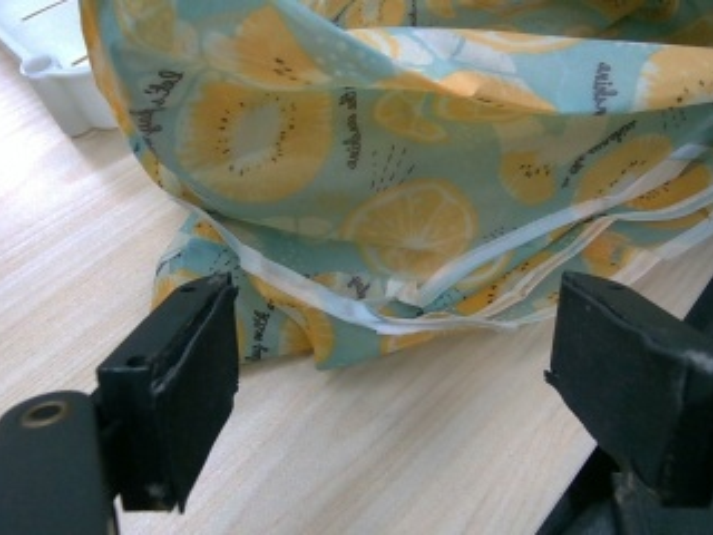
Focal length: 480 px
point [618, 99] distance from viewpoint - 0.112 metres
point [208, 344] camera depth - 0.084 metres
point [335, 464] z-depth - 0.159 metres
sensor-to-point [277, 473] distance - 0.157 metres
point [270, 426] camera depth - 0.166 metres
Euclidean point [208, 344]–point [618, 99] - 0.106 metres
